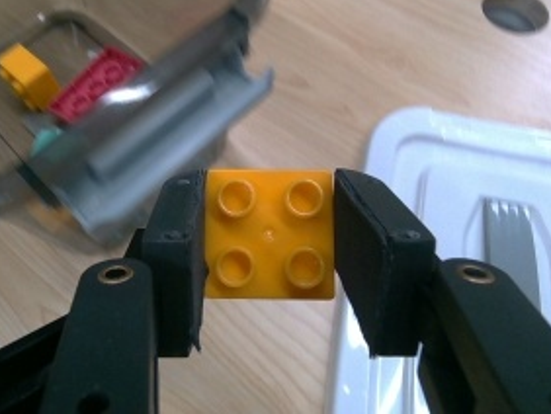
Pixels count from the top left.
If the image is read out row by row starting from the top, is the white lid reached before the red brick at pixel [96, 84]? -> no
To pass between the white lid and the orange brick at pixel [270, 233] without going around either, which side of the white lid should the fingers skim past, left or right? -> left
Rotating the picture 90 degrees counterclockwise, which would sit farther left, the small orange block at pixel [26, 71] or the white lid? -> the small orange block
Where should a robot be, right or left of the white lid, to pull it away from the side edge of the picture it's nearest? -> left
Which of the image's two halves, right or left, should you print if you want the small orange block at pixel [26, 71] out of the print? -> right
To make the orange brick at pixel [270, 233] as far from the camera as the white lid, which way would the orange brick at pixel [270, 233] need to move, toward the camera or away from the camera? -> away from the camera
